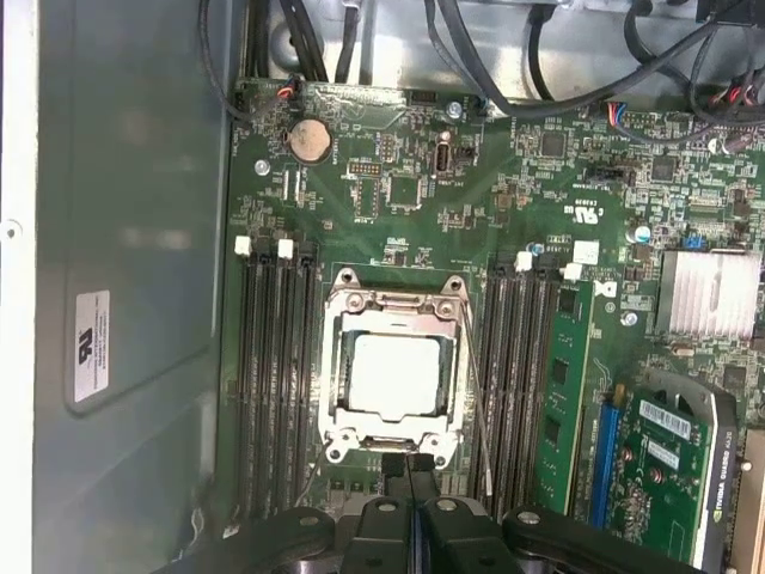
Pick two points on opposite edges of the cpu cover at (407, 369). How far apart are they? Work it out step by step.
Real size ~ 8.1 cm
Endpoints: (321, 364), (476, 374)
Size in the image = sqrt((476 - 321)**2 + (374 - 364)**2) = 155 px
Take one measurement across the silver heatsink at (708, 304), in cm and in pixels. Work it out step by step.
Real size ~ 4.2 cm
Endpoints: (706, 336), (712, 254)
Size in the image = sqrt((712 - 706)**2 + (336 - 254)**2) = 82 px
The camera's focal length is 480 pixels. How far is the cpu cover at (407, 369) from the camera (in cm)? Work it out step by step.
Depth = focal length * real size / size in the image = 480 * 8.1 / 155 = 25.1 cm
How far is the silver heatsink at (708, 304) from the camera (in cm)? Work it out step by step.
Depth = focal length * real size / size in the image = 480 * 4.2 / 82 = 24.6 cm
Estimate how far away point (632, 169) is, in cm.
24.2
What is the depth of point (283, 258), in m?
0.23
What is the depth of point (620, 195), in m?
0.24
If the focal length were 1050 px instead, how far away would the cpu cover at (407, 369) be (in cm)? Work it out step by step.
Depth = focal length * real size / size in the image = 1050 * 8.1 / 155 = 54.9 cm
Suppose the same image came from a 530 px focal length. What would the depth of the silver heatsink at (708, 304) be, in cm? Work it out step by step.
Depth = focal length * real size / size in the image = 530 * 4.2 / 82 = 27.1 cm
